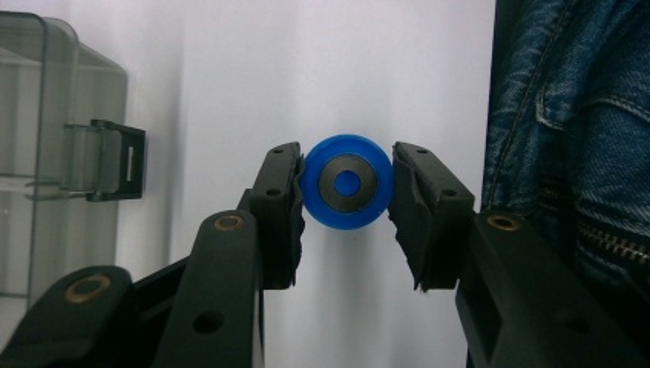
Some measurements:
<question>camera-to-denim sleeve at [566, 154] minus camera-to-blue wheel at [347, 183]?</question>
<answer>0.061 meters</answer>
<question>camera-to-pixel [448, 143] minus camera-to-pixel [485, 227]?</question>
<answer>0.060 meters</answer>
<question>camera-to-pixel [166, 121] minus camera-to-pixel [525, 233]?</question>
<answer>0.063 meters</answer>
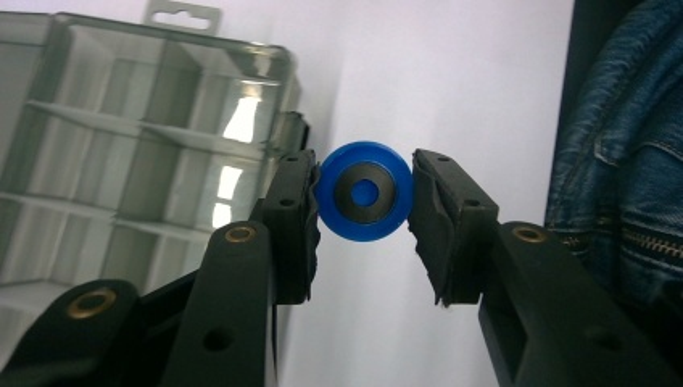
<question>camera-to-pixel [622, 97] minus camera-to-pixel [583, 366]?</question>
<answer>0.176 meters</answer>
<question>camera-to-pixel [554, 68] minus camera-to-pixel [339, 205]?</question>
<answer>0.101 meters</answer>
